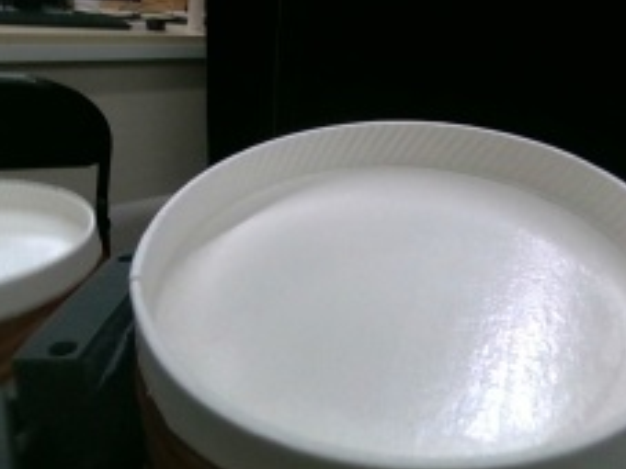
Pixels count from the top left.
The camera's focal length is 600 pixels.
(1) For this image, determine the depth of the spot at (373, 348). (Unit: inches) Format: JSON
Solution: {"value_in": 3.0}
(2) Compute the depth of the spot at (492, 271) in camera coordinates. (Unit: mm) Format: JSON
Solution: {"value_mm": 88}
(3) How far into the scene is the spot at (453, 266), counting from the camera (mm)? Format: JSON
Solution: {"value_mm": 89}
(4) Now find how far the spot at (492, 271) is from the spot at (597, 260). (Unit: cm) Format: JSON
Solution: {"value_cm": 1.6}
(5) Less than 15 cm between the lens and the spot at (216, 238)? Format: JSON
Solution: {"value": true}
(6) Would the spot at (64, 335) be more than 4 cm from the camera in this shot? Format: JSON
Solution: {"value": true}
